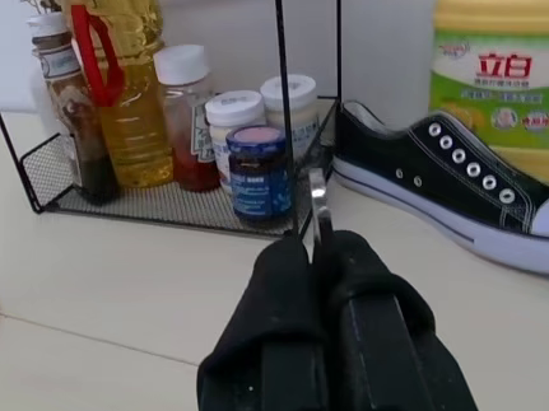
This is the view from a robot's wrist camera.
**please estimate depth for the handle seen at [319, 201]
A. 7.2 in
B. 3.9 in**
B.

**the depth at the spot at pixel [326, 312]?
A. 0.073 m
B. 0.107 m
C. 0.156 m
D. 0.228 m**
A.

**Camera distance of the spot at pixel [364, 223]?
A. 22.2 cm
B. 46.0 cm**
B.

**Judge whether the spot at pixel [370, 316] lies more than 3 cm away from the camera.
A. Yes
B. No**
A.

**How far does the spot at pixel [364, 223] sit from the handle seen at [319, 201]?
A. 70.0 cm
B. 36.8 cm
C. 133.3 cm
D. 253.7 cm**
B.

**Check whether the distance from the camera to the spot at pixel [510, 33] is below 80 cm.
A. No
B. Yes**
B.

